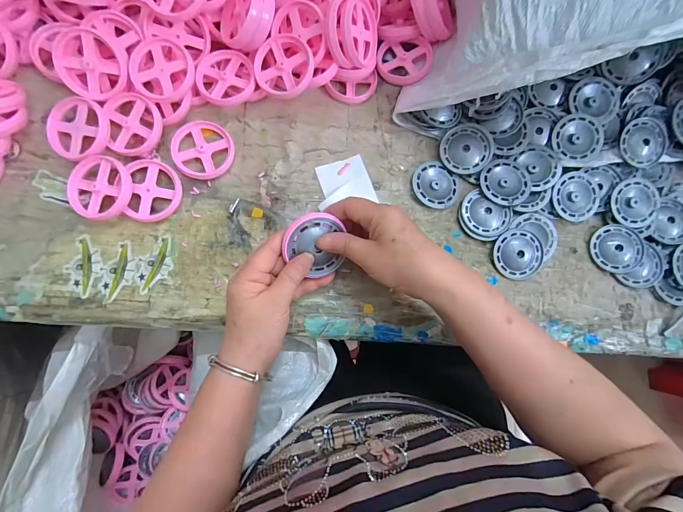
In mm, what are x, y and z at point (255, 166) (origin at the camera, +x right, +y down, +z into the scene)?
(-97, -101, 374)

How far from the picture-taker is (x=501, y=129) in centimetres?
39.4

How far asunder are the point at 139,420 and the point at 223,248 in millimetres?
422

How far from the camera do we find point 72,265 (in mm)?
334

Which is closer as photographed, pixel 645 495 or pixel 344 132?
pixel 645 495

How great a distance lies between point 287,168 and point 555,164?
312 millimetres

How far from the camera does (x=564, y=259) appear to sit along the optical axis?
0.394m

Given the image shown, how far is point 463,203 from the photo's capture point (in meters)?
0.387

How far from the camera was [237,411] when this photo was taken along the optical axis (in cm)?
27.9

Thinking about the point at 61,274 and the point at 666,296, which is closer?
the point at 61,274

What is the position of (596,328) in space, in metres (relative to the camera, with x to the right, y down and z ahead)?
(0.292, 0.082, 0.380)

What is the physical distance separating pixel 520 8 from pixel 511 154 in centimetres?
14.7

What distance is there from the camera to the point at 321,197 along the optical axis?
0.376 meters

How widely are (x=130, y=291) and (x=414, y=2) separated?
435mm

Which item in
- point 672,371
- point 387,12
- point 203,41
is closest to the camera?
point 203,41

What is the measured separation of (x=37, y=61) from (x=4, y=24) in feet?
0.151

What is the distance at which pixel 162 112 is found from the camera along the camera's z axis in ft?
1.195

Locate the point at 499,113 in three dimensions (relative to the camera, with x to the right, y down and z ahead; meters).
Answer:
(0.185, -0.167, 0.388)

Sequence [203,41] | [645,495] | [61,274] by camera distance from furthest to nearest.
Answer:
[203,41], [61,274], [645,495]

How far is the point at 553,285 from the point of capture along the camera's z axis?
1.266 feet

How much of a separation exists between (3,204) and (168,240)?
0.165m

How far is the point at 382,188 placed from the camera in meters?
0.385

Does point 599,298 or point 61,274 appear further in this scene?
point 599,298
